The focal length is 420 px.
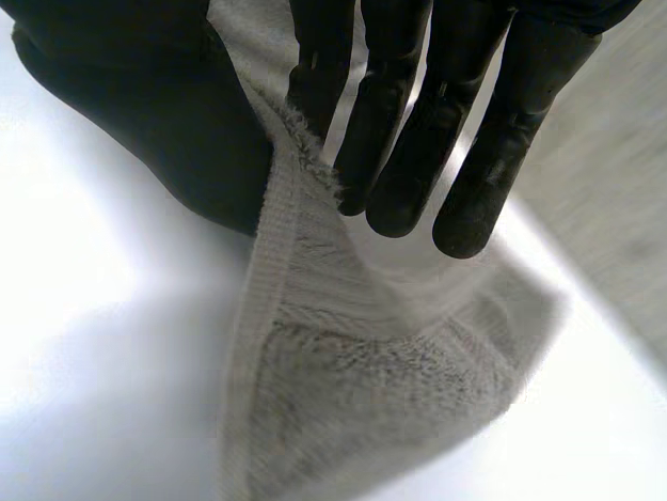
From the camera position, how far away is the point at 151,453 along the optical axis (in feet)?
0.475

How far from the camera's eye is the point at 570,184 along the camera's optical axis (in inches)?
21.04

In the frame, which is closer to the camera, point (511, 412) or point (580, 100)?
point (511, 412)

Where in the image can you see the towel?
(347, 356)

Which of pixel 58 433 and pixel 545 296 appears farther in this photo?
pixel 545 296

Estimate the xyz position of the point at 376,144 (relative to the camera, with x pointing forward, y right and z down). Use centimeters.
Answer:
(14.0, 1.4, -3.5)

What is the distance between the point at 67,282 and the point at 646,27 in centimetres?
61.1

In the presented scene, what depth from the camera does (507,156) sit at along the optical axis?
115 mm

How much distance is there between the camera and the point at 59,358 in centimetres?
14.7

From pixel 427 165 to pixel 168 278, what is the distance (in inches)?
4.83

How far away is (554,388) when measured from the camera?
0.324 meters

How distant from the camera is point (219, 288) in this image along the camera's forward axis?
19.6 cm

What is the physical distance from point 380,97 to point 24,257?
0.146 metres

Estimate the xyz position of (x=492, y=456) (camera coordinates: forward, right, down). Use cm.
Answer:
(23.8, 9.0, 11.7)

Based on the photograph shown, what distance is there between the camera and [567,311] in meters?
0.442

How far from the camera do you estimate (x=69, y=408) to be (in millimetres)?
141

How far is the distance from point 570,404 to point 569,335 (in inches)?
3.72

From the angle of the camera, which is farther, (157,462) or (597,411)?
(597,411)
